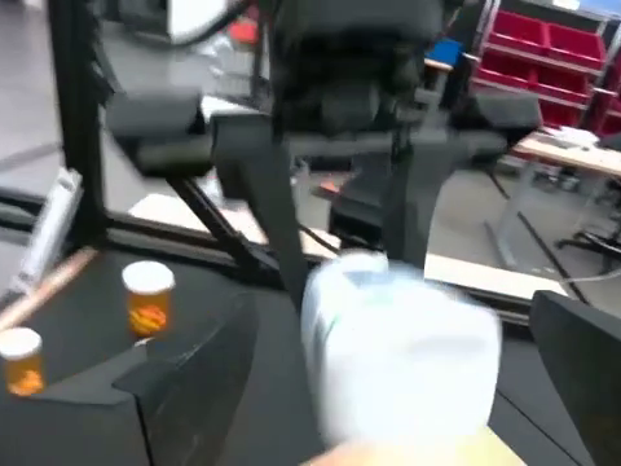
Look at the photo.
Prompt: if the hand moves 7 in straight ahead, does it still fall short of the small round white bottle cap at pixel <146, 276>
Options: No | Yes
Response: Yes

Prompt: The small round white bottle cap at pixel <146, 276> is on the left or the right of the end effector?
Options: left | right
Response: left

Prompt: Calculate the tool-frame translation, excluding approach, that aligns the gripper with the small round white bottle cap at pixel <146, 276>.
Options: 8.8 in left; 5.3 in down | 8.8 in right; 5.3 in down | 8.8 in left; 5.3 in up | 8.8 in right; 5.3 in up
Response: 8.8 in left; 5.3 in down

